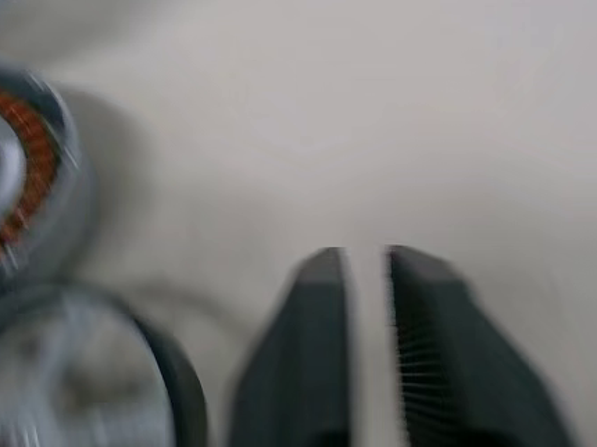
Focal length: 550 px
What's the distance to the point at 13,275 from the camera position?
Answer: Depth: 0.149 m.
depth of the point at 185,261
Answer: 0.168 m, roughly.
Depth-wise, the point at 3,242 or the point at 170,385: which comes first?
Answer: The point at 170,385.
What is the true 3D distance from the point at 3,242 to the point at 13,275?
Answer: It comes to 0.010 m.
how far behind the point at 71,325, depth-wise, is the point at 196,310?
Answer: 0.023 m.
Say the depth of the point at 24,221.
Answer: I'd estimate 0.154 m.
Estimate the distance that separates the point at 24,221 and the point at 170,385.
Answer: It's about 0.067 m.
